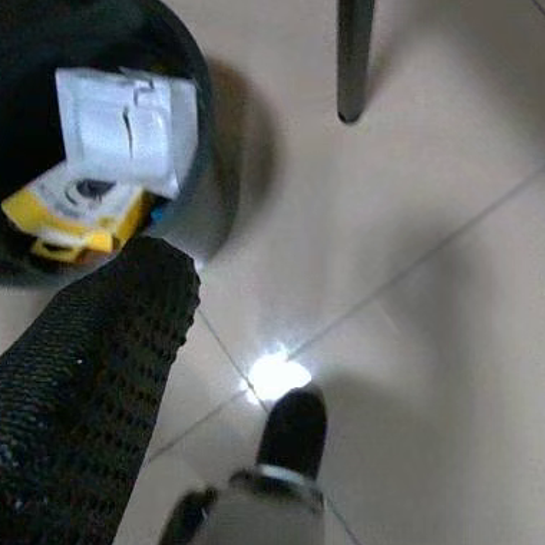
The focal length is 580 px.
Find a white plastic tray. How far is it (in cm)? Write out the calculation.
Pixel: (122, 124)
Edge pixels: (124, 182), (128, 70)
Apparent size = sqrt((128 - 124)**2 + (182 - 70)**2) = 112 px
True size ~ 10.2 cm
Depth = focal length * true size / apparent size = 580 * 10.2 / 112 = 52.8 cm
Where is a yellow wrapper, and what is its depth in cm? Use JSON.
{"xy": [73, 215], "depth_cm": 51.6}
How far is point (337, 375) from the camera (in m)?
0.628
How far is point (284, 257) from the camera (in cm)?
65.0
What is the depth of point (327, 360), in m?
0.631
